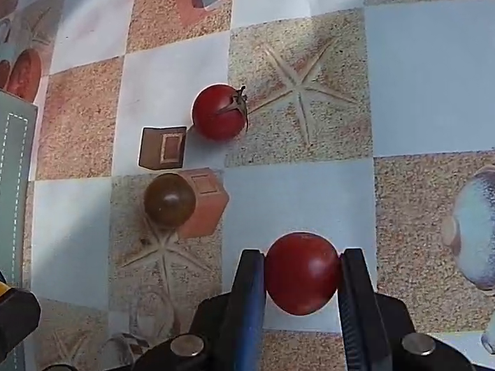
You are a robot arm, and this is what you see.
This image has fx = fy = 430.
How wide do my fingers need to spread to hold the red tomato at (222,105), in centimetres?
2.2 centimetres
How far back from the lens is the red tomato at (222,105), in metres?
0.165 metres
